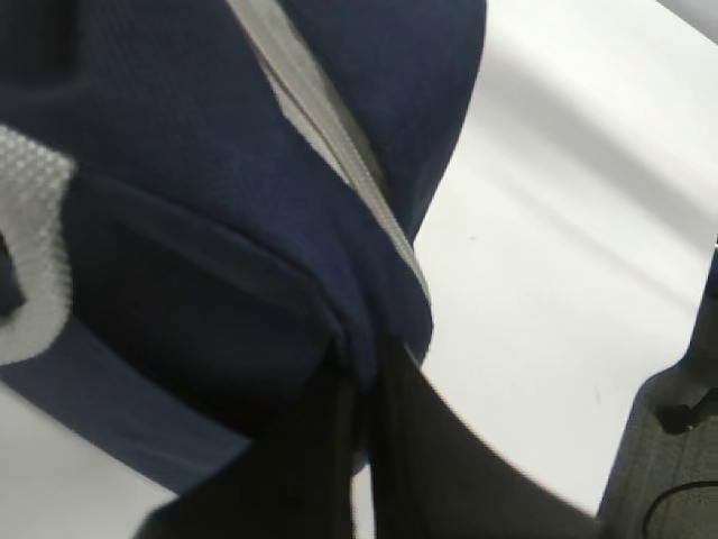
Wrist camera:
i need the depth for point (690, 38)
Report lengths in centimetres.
About 51.2 cm.
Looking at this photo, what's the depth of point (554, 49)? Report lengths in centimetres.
About 43.7 cm.
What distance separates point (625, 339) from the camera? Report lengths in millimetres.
About 317 mm.
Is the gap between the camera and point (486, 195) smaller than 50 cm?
Yep.
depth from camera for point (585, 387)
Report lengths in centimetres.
About 29.5 cm.
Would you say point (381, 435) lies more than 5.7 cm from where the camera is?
Yep.
